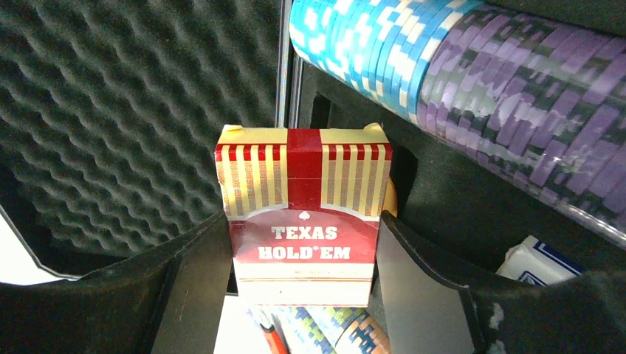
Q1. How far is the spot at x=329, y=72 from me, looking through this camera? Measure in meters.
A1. 0.126

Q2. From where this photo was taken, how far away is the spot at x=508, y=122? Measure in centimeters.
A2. 7.2

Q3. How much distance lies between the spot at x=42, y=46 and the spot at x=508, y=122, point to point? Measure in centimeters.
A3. 24.1

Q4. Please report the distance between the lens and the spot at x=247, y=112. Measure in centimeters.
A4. 20.3

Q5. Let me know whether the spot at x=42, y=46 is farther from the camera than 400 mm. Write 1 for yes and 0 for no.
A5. 0

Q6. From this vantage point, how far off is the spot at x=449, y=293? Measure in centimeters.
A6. 6.5

